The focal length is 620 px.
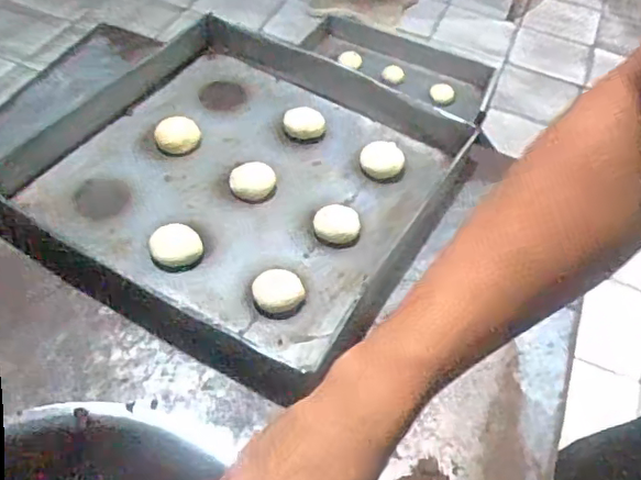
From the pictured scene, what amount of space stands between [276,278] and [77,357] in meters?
0.23

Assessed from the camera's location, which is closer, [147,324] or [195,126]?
[147,324]

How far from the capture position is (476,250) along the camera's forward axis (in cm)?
35.8

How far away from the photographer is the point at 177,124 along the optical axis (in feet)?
2.79

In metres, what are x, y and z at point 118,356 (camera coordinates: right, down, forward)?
(-0.213, 0.123, 0.650)

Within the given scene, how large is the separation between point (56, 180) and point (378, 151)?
427mm

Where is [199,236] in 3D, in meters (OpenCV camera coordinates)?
(-0.144, -0.004, 0.738)

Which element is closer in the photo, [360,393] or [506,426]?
[360,393]

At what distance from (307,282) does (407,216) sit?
16.3 centimetres

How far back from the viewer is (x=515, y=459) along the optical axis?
616 mm

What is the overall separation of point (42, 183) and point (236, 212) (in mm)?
250

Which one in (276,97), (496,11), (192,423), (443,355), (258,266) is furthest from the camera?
(496,11)

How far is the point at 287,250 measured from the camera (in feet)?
2.49

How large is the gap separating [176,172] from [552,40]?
7.138 ft

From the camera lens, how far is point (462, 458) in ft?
2.00

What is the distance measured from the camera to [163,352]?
0.66 meters

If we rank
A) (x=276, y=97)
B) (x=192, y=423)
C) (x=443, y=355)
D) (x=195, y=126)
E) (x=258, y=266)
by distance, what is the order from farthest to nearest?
(x=276, y=97) > (x=195, y=126) > (x=258, y=266) > (x=192, y=423) > (x=443, y=355)

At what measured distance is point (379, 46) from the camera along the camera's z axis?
1569 mm

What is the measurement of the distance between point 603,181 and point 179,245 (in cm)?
49.9

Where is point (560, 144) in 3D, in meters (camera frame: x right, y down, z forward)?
(0.137, -0.055, 0.361)

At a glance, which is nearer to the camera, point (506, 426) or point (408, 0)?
point (506, 426)

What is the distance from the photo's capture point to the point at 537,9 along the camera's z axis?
8.281 feet

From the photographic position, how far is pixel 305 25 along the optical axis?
251.2cm
